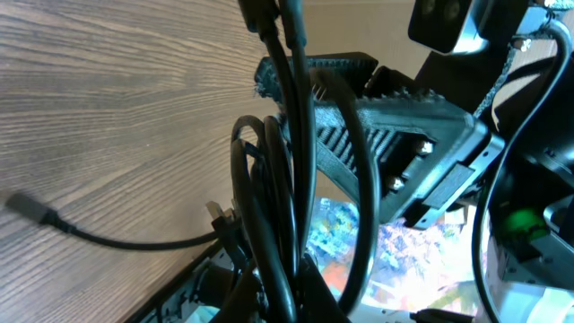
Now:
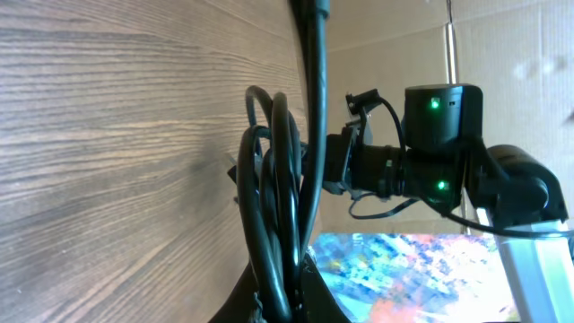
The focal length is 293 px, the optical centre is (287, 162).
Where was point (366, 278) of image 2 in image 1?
[324, 242]
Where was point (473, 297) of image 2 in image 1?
[418, 274]
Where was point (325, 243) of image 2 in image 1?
hidden
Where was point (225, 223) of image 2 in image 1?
[195, 163]
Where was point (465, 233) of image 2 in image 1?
hidden
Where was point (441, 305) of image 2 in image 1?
[389, 277]
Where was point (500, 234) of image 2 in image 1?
moved
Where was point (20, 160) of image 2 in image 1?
out of view
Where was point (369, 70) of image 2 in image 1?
[375, 33]
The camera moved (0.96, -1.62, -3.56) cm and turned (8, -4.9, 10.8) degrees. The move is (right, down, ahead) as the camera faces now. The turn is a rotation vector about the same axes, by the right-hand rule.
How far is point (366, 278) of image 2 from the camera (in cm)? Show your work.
In image 1: (324, 242)
Lens distortion: small
Corrected for the turn = (324, 242) rotated by (-8, 4.9, -10.8) degrees = (372, 278)
Parallax in x = 372 - 366 = 6 px, too small to triangulate
Depth ≈ 103.5 cm
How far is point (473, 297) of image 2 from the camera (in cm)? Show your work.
In image 1: (418, 274)
Lens distortion: small
Corrected for the turn = (418, 274) rotated by (-8, 4.9, -10.8) degrees = (484, 298)
Parallax in x = 484 - 473 = 11 px
Pixels from centre = 484 - 287 = 197 px
Depth = (focal length × move right - pixels from centre × move ahead) / parallax = (293 × 0.96 - 197 × (-3.56)) / 11 = (281.28 - (-701.32)) / 11 = 982.6 / 11 = 89.3 cm
